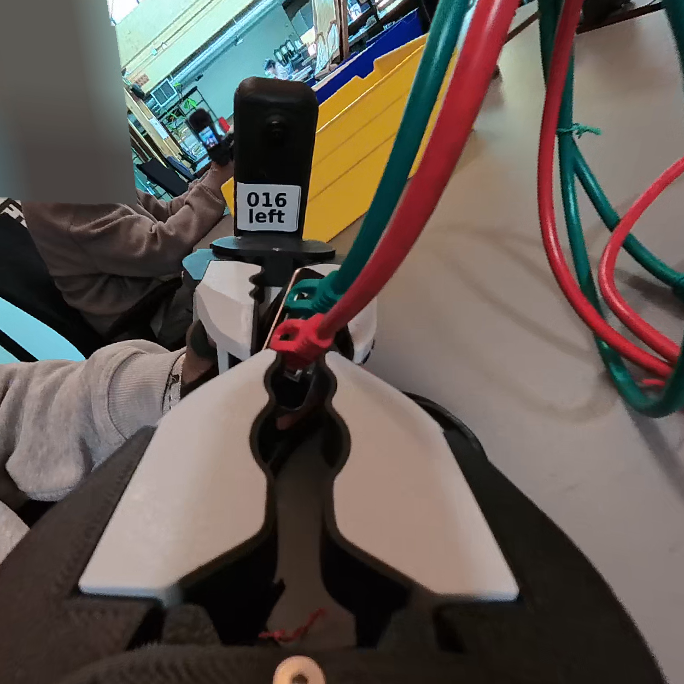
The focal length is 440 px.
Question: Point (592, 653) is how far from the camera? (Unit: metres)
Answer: about 0.058 m

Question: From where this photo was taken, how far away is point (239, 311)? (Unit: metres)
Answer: about 0.163 m

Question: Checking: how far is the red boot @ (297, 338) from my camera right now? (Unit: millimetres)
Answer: about 129 mm

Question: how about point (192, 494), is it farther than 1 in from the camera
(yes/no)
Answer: yes

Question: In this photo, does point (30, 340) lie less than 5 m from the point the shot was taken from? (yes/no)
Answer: yes

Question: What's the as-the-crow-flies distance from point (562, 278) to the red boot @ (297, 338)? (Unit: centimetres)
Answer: about 12.5 cm

